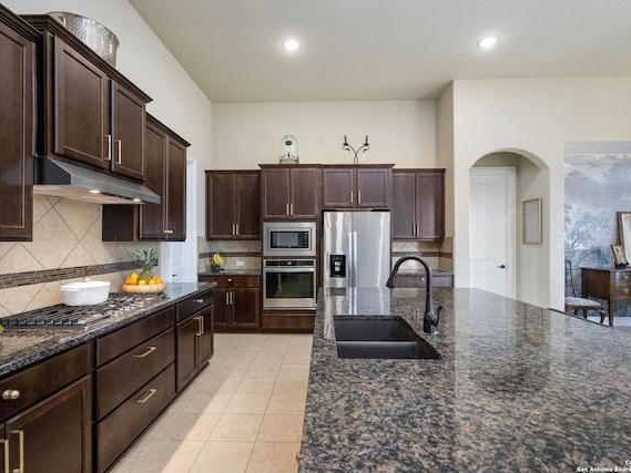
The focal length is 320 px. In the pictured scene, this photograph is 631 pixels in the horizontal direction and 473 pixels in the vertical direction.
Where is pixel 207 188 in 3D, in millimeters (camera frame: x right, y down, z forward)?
(-1504, -667, 4484)

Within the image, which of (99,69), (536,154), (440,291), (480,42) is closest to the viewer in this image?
(99,69)

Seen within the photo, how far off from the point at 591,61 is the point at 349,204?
316cm

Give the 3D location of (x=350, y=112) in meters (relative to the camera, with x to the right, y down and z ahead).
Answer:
(0.52, -1.82, 4.70)

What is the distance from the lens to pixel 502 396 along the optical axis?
2.52 ft

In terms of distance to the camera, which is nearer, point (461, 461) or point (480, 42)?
point (461, 461)

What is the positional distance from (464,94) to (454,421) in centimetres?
432

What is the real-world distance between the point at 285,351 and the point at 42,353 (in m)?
2.62

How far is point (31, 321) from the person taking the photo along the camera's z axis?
1607 mm

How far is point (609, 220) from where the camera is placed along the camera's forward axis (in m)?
4.67

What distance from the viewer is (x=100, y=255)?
2426 millimetres

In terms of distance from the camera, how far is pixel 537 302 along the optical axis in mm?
4157

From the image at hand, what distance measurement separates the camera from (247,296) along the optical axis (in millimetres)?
4200

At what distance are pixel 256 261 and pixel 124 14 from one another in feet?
10.1

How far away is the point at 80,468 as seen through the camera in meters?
1.48

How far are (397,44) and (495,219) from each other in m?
2.88

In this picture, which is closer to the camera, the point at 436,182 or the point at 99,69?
the point at 99,69

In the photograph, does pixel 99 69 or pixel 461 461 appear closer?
pixel 461 461

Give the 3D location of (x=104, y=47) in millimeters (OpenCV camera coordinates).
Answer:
(-1314, -1182, 2003)

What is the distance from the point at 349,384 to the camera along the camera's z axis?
2.78 feet

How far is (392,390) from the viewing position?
0.81 metres

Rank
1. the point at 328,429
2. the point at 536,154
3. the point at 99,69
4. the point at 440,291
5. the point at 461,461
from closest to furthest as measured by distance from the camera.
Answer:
1. the point at 461,461
2. the point at 328,429
3. the point at 99,69
4. the point at 440,291
5. the point at 536,154

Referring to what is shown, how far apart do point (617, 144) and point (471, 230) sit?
1.96 metres
